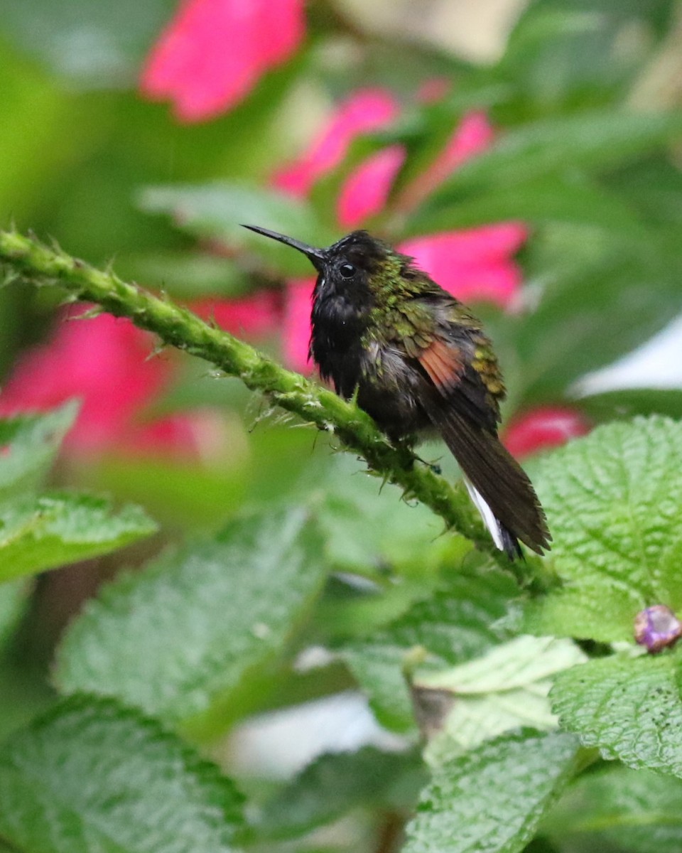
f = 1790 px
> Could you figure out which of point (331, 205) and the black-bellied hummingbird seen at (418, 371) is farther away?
Point (331, 205).
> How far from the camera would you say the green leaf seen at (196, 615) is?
32.8 cm.
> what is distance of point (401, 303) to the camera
31.4 cm.
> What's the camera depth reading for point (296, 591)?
32.2 cm.
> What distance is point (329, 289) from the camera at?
31.8 cm.
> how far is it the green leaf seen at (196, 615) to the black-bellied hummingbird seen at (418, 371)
6.5 cm.
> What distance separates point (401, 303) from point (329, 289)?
1.4 cm.
